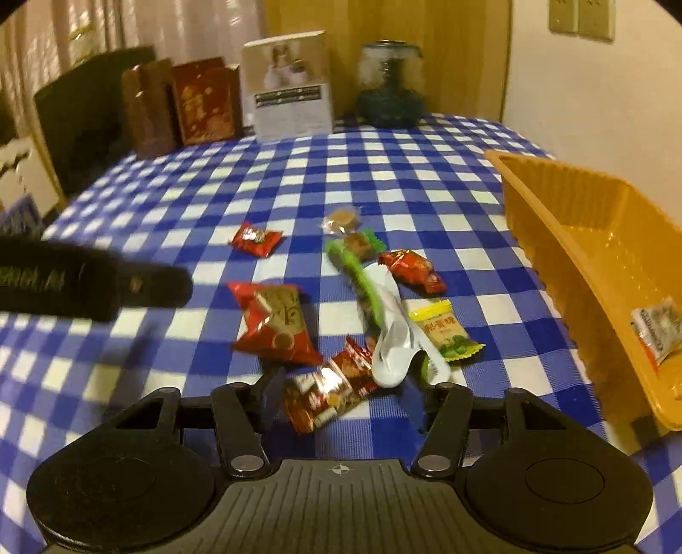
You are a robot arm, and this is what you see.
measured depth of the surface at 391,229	27.9cm.
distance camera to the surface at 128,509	3.7cm.
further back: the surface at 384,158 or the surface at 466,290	The surface at 384,158.
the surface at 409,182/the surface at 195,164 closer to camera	The surface at 409,182.
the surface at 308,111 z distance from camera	46.8cm.
